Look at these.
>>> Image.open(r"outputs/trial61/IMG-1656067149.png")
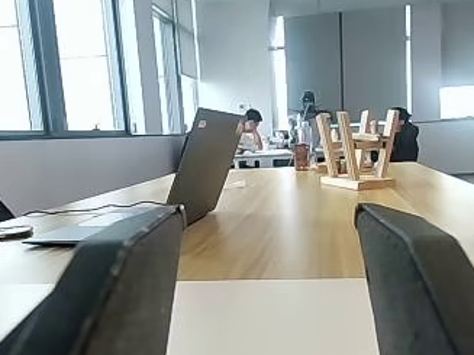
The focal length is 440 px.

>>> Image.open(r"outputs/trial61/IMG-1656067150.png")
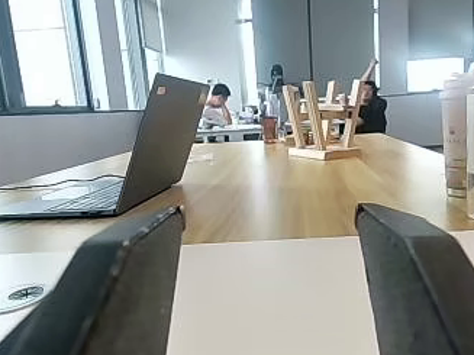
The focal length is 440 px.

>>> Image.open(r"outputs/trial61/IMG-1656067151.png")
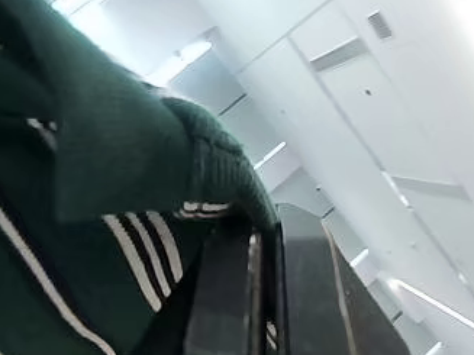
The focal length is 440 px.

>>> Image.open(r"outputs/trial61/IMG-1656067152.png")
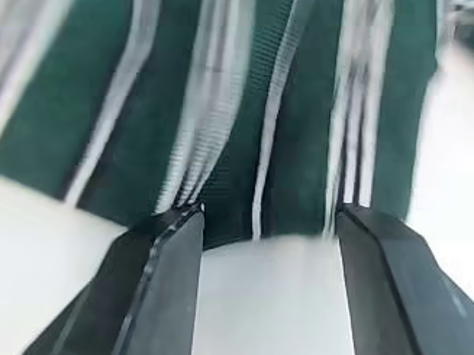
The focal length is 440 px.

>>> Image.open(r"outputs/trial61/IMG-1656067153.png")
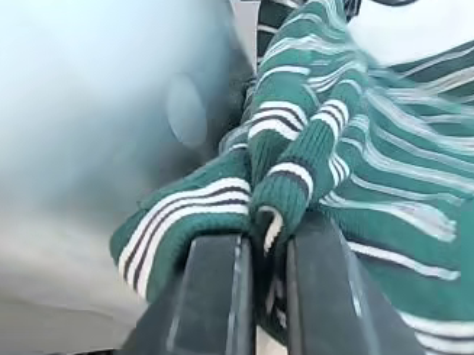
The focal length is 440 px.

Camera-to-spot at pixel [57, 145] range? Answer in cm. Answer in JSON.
{"value_cm": 18}

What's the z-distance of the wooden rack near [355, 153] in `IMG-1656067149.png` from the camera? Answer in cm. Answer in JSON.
{"value_cm": 133}

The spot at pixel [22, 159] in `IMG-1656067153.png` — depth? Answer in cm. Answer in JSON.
{"value_cm": 17}

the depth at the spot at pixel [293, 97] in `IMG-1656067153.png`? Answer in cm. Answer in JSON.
{"value_cm": 12}

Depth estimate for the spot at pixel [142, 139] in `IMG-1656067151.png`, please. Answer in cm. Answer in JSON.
{"value_cm": 7}

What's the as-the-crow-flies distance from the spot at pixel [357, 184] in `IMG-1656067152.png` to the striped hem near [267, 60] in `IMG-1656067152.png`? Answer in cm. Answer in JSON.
{"value_cm": 4}

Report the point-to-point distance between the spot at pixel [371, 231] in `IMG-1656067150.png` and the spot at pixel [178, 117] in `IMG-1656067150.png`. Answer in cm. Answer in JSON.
{"value_cm": 84}

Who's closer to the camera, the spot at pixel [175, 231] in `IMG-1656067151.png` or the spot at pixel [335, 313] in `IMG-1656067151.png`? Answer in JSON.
{"value": "spot at pixel [335, 313] in `IMG-1656067151.png`"}

